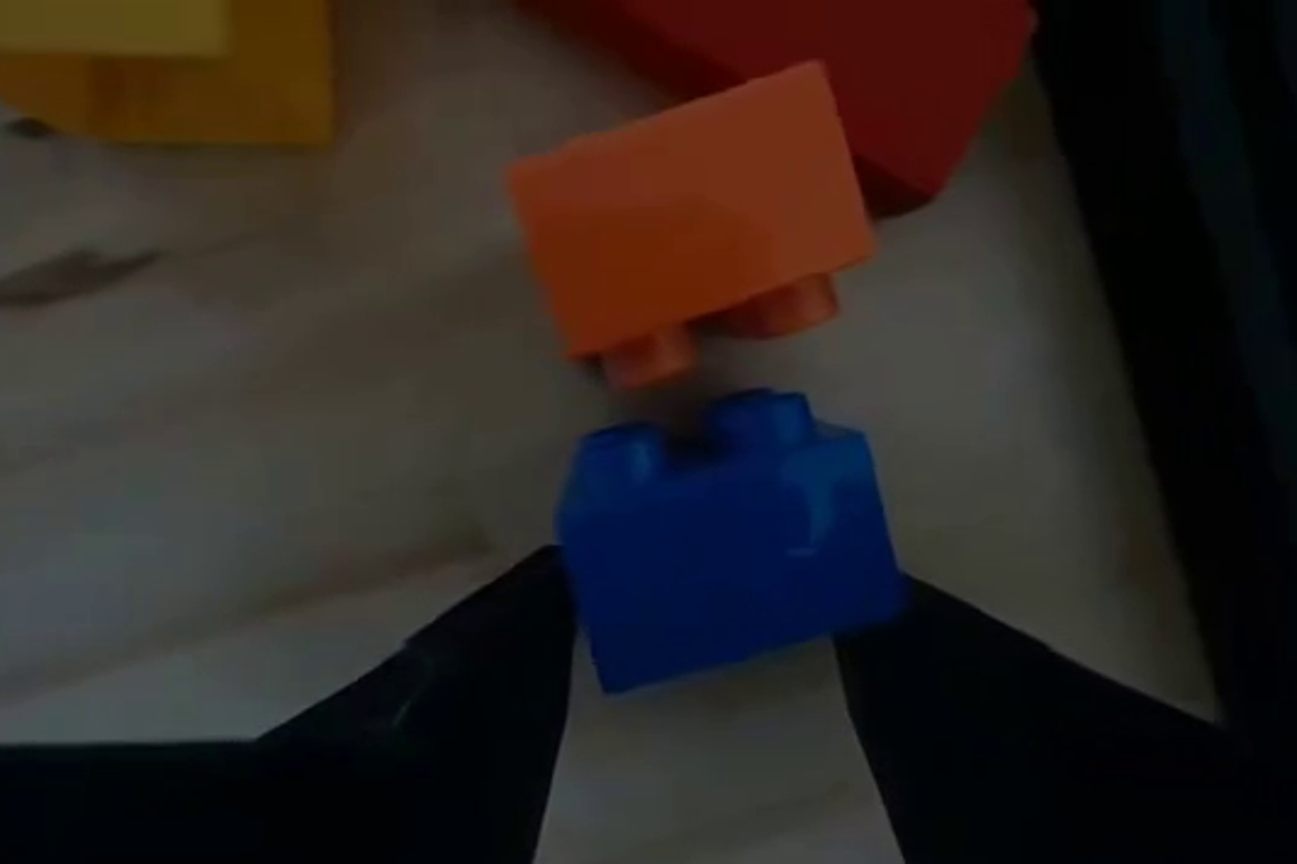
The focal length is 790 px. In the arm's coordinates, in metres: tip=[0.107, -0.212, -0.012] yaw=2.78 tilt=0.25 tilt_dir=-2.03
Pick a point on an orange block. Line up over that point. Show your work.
Orange block: pixel (692, 215)
Where the gripper would land: (714, 576)
Error right in the image ≈ -0.006 m
Error up in the image ≈ 0.044 m
Image right, in the arm's axes = (cos(yaw), sin(yaw)) = (cos(2.78), sin(2.78)) = (-0.935, 0.354)
Image up, in the arm's axes = (-sin(yaw), cos(yaw)) = (-0.354, -0.935)
Move = error right × image right + error up × image up = -0.006 × (-0.935, 0.354) + 0.044 × (-0.354, -0.935) = (-0.010, -0.043) m
Target = tip + move = (0.107, -0.212) + (-0.010, -0.043) = (0.097, -0.255) m
Length of the move = √((-0.010)² + (-0.043)²) = 0.044 m
Lined up already (within 0.02 m)? 0.044 ≥ 0.02, so no
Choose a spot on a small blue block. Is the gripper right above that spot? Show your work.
Small blue block: pixel (728, 558)
Where the gripper would land: (714, 576)
Error right in the image ≈ -0.002 m
Error up in the image ≈ 0.010 m
Image right, in the arm's axes = (cos(yaw), sin(yaw)) = (cos(2.78), sin(2.78)) = (-0.935, 0.354)
Image up, in the arm's axes = (-sin(yaw), cos(yaw)) = (-0.354, -0.935)
Move = error right × image right + error up × image up = -0.002 × (-0.935, 0.354) + 0.010 × (-0.354, -0.935) = (-0.002, -0.010) m
Target = tip + move = (0.107, -0.212) + (-0.002, -0.010) = (0.105, -0.222) m
Length of the move = √((-0.002)² + (-0.010)²) = 0.010 m
Lined up (within 0.02 m)? 0.010 < 0.02, so yes
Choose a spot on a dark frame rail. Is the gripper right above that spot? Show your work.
Dark frame rail: pixel (1215, 366)
Where the gripper would land: (714, 576)
Error right in the image ≈ 0.061 m
Error up in the image ≈ 0.029 m
Image right, in the arm's axes = (cos(yaw), sin(yaw)) = (cos(2.78), sin(2.78)) = (-0.935, 0.354)
Image up, in the arm's axes = (-sin(yaw), cos(yaw)) = (-0.354, -0.935)
Move = error right × image right + error up × image up = 0.061 × (-0.935, 0.354) + 0.029 × (-0.354, -0.935) = (-0.067, -0.006) m
Target = tip + move = (0.107, -0.212) + (-0.067, -0.006) = (0.040, -0.218) m
Length of the move = √((-0.067)² + (-0.006)²) = 0.067 m
Lined up (within 0.02 m)? 0.067 ≥ 0.02, so no
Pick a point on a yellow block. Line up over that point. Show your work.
Yellow block: pixel (132, 57)
Where the gripper would land: (714, 576)
Error right in the image ≈ -0.058 m
Error up in the image ≈ 0.058 m
Image right, in the arm's axes = (cos(yaw), sin(yaw)) = (cos(2.78), sin(2.78)) = (-0.935, 0.354)
Image up, in the arm's axes = (-sin(yaw), cos(yaw)) = (-0.354, -0.935)
Move = error right × image right + error up × image up = -0.058 × (-0.935, 0.354) + 0.058 × (-0.354, -0.935) = (0.034, -0.075) m
Target = tip + move = (0.107, -0.212) + (0.034, -0.075) = (0.141, -0.287) m
Length of the move = √(0.034² + (-0.075)²) = 0.082 m
Lined up already (within 0.02 m)? 0.082 ≥ 0.02, so no
